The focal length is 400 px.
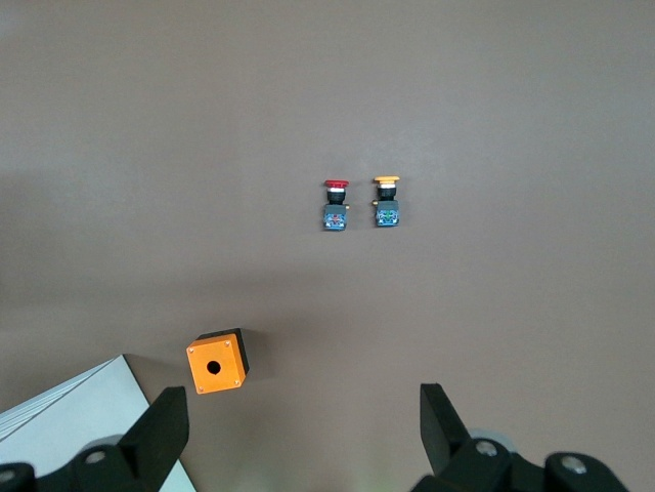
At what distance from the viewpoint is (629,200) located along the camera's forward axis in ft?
2.078

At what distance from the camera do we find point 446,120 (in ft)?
2.051

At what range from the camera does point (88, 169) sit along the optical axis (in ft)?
2.116

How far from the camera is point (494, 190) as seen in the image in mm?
636

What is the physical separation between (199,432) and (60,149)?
0.531 meters

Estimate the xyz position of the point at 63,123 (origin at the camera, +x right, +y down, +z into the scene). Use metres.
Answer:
(-0.432, -0.201, 0.637)

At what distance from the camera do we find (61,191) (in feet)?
2.130

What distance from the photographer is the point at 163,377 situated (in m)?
0.681

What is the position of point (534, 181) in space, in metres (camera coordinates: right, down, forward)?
(0.330, -0.106, 0.633)

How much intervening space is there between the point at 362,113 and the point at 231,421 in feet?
1.860

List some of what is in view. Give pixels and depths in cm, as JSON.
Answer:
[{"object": "orange box", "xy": [215, 362], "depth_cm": 62.2}]

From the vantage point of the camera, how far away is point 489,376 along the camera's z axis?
0.672m

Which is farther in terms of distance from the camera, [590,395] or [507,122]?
[590,395]

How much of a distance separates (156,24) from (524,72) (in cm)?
58.3

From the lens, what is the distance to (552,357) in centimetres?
66.5

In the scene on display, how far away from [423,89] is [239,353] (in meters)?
0.511

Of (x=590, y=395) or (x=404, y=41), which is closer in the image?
(x=404, y=41)
